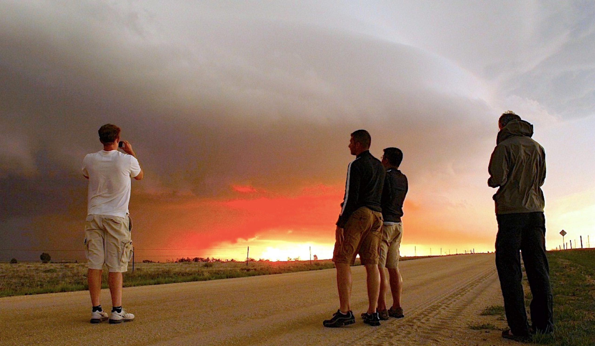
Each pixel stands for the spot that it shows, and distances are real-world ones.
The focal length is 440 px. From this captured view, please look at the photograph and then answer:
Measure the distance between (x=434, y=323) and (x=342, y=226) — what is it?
1940mm

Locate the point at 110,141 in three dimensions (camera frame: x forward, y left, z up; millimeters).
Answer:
(5426, 2301, 388)

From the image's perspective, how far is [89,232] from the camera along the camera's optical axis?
205 inches

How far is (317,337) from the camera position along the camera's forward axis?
4.61m

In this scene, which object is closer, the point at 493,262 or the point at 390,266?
the point at 390,266

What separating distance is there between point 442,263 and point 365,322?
26.8 m

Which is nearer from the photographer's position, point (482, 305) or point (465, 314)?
point (465, 314)

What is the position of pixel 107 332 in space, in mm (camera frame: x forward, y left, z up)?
(4699, 2023, -1703)

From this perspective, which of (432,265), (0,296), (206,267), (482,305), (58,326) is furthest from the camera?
(206,267)

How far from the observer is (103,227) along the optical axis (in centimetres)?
523

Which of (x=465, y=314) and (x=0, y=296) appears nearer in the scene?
(x=465, y=314)

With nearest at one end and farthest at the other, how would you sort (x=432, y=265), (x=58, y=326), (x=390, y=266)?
(x=58, y=326), (x=390, y=266), (x=432, y=265)

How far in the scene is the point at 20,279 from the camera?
21938 mm

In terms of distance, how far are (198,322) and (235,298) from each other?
9.84 ft

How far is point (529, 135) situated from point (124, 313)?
5209mm

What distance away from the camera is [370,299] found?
5359mm

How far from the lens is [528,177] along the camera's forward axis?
482 centimetres

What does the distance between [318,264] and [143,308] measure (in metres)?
27.8

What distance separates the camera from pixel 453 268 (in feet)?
73.7

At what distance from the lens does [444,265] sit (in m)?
27.1

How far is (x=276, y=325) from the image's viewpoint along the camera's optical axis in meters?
5.32

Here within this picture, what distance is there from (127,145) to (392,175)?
352 cm

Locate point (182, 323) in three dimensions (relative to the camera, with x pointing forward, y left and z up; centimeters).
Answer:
(535, 140, -183)
